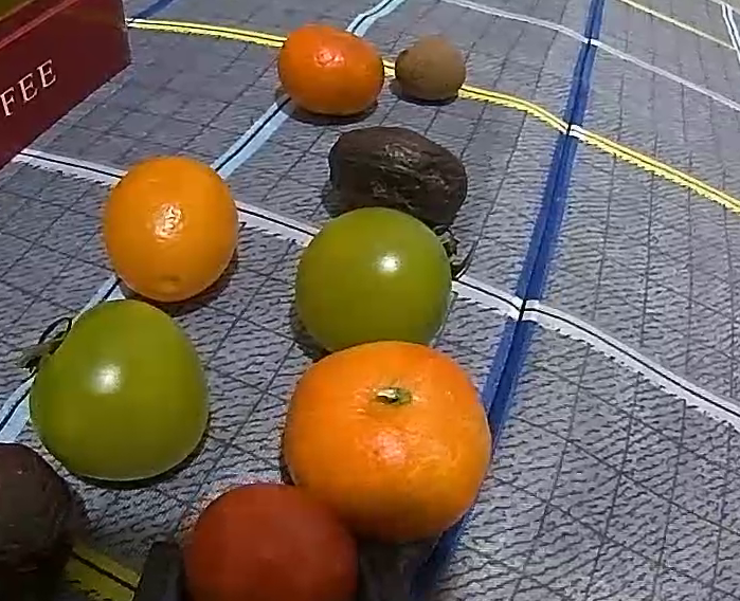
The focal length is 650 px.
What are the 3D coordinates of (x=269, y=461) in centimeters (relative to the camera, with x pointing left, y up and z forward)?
(2.2, -3.5, 13.7)

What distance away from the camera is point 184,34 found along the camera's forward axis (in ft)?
0.910

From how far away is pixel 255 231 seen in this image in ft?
0.614

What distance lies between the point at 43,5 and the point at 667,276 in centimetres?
22.9

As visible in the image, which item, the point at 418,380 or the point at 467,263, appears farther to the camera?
the point at 467,263

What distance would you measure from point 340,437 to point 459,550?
0.130 ft

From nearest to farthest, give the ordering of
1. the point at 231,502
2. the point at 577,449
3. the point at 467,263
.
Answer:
1. the point at 231,502
2. the point at 577,449
3. the point at 467,263

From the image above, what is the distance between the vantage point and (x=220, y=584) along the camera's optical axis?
0.311 feet

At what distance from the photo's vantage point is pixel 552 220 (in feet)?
0.674

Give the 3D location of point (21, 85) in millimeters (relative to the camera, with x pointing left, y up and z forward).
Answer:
(118, 80, 197)

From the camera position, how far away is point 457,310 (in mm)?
174

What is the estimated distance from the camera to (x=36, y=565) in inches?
3.71

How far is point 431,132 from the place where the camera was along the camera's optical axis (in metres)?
0.233

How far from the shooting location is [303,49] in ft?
0.703

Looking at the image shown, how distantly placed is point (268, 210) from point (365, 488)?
4.21 inches

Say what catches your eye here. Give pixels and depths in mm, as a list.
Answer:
- kiwi (429, 67): 236 mm
- red tomato (269, 560): 96 mm
- large orange (386, 439): 112 mm

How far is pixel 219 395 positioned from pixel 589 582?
0.310 feet

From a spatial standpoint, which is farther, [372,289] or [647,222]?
[647,222]
